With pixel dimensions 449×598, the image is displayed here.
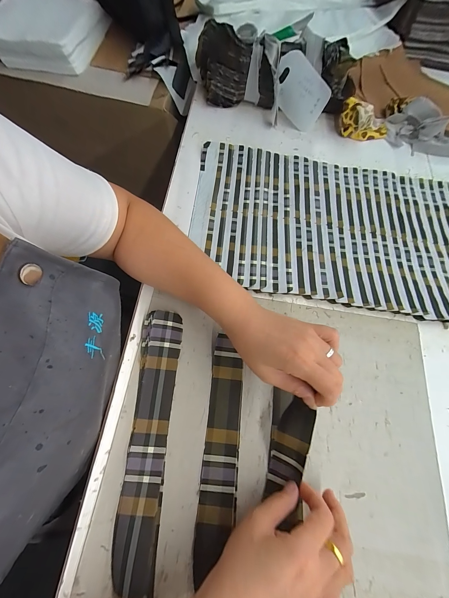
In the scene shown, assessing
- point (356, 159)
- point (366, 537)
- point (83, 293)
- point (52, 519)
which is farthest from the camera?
point (356, 159)

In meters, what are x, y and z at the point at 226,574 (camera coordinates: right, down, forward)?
(0.002, 0.210, 0.190)

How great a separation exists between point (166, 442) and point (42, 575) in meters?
0.434

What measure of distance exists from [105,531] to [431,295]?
18.77 inches

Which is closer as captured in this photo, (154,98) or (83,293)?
(83,293)

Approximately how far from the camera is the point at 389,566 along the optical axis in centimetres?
24.7

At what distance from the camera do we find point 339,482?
271 millimetres

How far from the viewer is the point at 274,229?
382 millimetres

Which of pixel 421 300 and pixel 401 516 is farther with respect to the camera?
pixel 421 300

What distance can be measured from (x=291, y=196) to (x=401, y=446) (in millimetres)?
366

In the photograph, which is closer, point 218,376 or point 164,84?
point 218,376

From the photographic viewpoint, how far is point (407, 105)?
17.41 inches

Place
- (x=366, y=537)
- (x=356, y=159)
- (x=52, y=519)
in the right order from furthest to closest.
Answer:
(x=356, y=159)
(x=52, y=519)
(x=366, y=537)

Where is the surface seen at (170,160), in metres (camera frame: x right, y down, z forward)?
(-0.123, -0.314, 0.565)

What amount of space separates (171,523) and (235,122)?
0.582m

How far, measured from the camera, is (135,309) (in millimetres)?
314

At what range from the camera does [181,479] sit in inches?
10.22

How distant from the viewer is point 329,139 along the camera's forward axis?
0.454 m

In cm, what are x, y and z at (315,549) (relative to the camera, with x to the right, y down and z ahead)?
(7.1, 19.5, 19.4)

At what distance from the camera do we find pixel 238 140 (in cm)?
42.2

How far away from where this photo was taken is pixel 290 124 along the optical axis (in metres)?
0.450

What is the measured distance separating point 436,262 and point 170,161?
54.5cm

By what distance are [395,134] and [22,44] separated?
0.698 m
